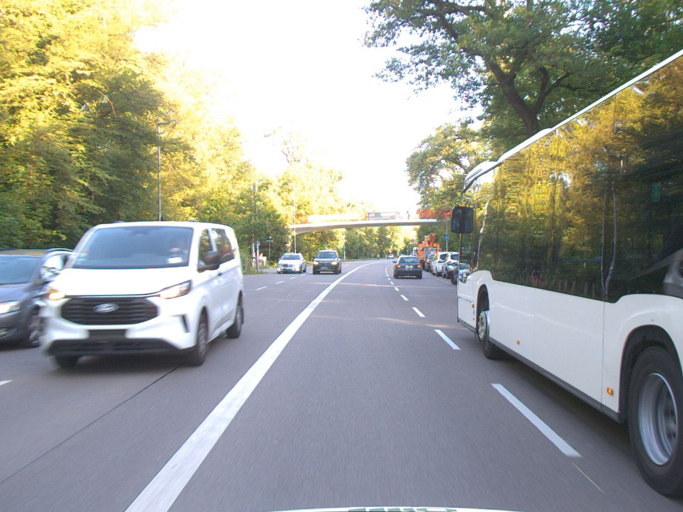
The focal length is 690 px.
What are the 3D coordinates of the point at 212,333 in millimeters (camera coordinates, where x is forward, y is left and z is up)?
(10092, 1864, -1072)

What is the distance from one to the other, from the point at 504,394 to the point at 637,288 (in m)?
3.05

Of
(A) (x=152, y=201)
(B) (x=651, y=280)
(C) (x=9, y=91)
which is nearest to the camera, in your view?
(B) (x=651, y=280)

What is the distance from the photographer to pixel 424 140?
7437 centimetres

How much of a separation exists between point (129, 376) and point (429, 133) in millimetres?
68834

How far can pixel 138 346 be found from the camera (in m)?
9.56

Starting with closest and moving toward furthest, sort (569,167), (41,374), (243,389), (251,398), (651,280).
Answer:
1. (651,280)
2. (569,167)
3. (251,398)
4. (243,389)
5. (41,374)

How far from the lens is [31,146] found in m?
25.5

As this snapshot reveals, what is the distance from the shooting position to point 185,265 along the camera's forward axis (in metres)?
10.2

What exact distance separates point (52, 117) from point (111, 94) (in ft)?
8.66

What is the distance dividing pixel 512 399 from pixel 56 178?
1086 inches

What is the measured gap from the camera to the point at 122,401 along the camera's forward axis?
714 centimetres

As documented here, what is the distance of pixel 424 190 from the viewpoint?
7740 centimetres

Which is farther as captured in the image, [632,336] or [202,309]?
[202,309]

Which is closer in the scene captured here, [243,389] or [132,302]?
[243,389]

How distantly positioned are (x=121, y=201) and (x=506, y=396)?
110 ft

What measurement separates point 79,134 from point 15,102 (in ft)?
11.3

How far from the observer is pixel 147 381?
823cm

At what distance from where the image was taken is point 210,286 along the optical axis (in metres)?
10.1

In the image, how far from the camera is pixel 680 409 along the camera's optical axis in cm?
436

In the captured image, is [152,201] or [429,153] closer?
[152,201]

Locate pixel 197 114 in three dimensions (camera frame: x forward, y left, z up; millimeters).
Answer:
(45271, 9365, 8775)

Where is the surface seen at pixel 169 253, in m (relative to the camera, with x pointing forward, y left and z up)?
(11.84, 2.93, 0.04)
